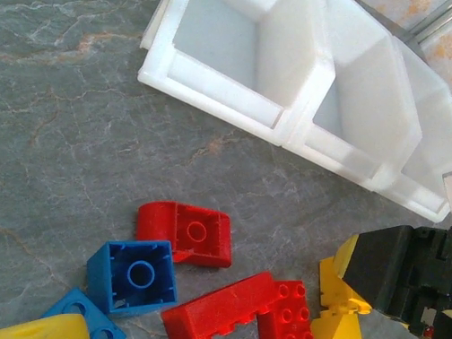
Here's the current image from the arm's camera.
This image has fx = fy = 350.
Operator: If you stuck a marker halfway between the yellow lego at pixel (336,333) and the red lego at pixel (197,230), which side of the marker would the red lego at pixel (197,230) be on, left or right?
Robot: left
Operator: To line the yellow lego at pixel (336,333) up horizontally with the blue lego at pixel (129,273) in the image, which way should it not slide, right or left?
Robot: right
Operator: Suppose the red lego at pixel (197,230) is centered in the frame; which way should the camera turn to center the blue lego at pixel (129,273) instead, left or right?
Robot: left
